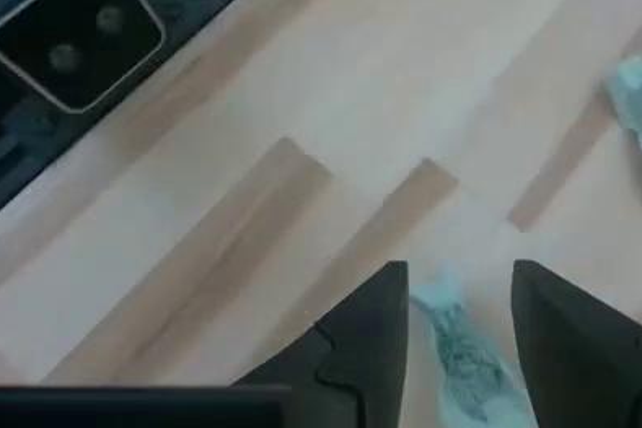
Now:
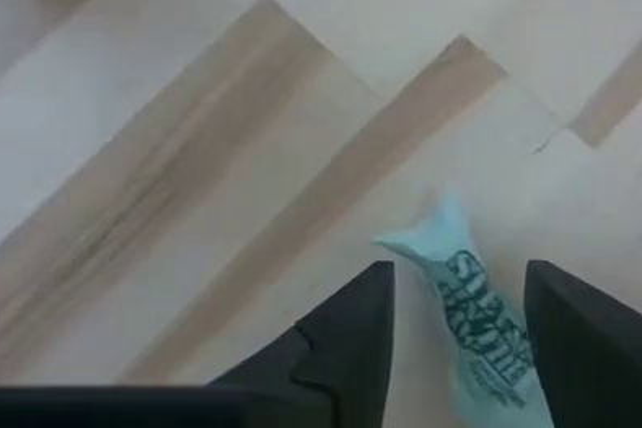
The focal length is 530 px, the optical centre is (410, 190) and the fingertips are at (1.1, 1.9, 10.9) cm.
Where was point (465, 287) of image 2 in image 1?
[453, 329]
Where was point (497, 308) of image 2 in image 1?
[475, 347]
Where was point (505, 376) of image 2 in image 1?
[477, 398]
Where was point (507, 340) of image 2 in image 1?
[480, 371]
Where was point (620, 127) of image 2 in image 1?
[542, 217]
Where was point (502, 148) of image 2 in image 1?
[461, 236]
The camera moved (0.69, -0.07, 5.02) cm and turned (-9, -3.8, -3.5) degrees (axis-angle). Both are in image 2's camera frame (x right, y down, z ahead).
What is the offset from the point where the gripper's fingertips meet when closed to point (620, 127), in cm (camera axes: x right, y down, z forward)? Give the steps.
In image 1: (542, 217)
Lens distortion: small
Corrected for the turn = (542, 217) rotated by (9, 3.8, 3.5) degrees = (581, 143)
Parallax in x = 581 - 620 = -39 px
Pixels from centre = 581 - 410 = 171 px
Depth = (focal length × move right - pixels from centre × move ahead) / parallax = (530 × 0.69 - 171 × 5.02) / (-39) = (365.7 - 858.42) / (-39) = -492.72 / (-39) = 12.6 cm
Right of the camera = (x - centre x) × depth / focal length = (620 - 410) × 12.6 / 530 = 5.0 cm
Down from the camera = (y - centre y) × depth / focal length = (127 - 190) × 12.6 / 530 = -1.5 cm
From the fingertips = (right, down, depth) - fingertips = (5.0, -1.5, 12.6) - (1.1, 1.9, 10.9) = (3.9, -3.4, 1.7) cm
Between the fingers? no
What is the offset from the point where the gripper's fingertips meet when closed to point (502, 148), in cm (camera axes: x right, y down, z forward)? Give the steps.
In image 1: (461, 236)
Lens distortion: small
Corrected for the turn = (461, 236) rotated by (9, 3.8, 3.5) degrees = (496, 157)
Parallax in y = 157 - 148 = 9 px, too small to triangulate
Depth by eye ≈ 12.8 cm
Right of the camera = (x - centre x) × depth / focal length = (502 - 410) × 12.8 / 530 = 2.2 cm
Down from the camera = (y - centre y) × depth / focal length = (148 - 190) × 12.8 / 530 = -1.0 cm
From the fingertips = (right, down, depth) - fingertips = (2.2, -1.0, 12.8) - (1.1, 1.9, 10.9) = (1.1, -2.9, 1.9) cm
Between the fingers? no
